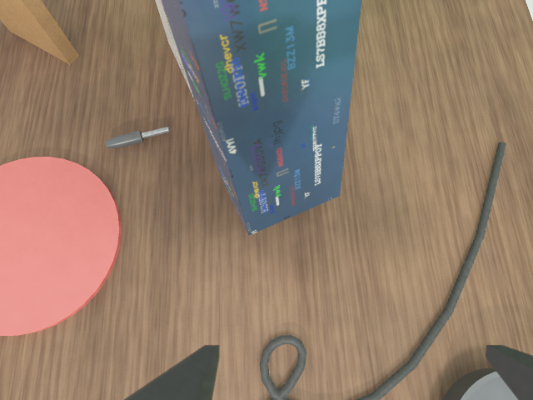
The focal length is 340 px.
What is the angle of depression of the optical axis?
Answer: 72 deg.
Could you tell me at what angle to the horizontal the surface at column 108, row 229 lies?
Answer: 0 deg.
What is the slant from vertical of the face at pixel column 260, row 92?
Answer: 21 deg.
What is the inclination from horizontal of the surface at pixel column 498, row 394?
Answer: 0 deg.
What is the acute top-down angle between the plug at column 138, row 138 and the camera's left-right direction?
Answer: 17 deg.
